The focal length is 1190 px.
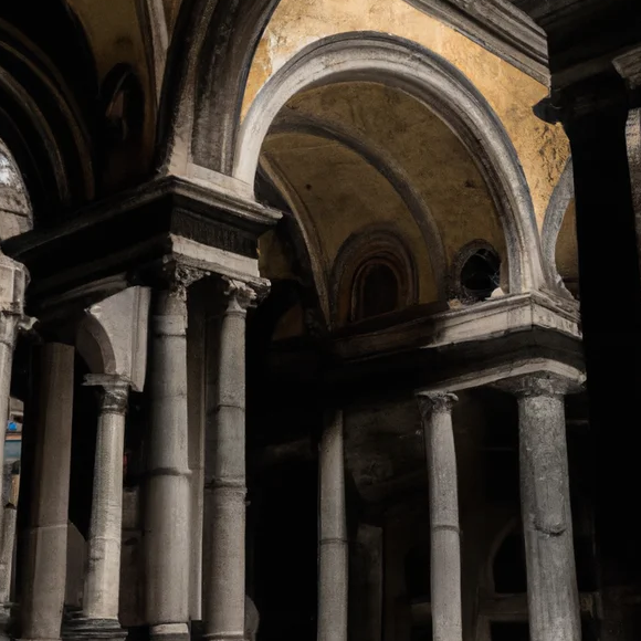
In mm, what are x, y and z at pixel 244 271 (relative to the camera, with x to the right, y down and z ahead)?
(-591, -385, 9308)

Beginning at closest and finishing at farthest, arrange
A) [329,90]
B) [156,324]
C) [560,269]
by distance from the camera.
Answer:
[156,324], [329,90], [560,269]

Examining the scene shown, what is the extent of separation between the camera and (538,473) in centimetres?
1229

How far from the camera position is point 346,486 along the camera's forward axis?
14922mm

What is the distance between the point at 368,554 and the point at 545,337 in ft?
14.3

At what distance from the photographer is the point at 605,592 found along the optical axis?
5.40 m

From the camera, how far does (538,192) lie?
12959 mm

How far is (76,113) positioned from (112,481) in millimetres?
4246

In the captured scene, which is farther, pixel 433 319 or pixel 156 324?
pixel 433 319

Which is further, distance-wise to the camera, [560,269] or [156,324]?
[560,269]

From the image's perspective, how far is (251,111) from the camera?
32.6 feet

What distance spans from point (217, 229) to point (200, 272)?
0.40 meters

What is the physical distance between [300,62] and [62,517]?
14.5ft

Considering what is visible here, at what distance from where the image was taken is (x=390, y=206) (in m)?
13.9

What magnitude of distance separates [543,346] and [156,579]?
5.58m

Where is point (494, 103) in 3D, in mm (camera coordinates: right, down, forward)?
(1870, -2333, 12663)

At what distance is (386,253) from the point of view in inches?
558

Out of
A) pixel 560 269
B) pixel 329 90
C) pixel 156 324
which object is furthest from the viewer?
pixel 560 269

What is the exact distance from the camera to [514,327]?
12.6 meters

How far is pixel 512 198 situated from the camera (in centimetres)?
1271

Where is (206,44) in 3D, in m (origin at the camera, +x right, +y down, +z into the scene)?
(-0.89, -2.13, 9.16)

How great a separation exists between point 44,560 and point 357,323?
5810 mm

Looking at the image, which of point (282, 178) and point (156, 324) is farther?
point (282, 178)
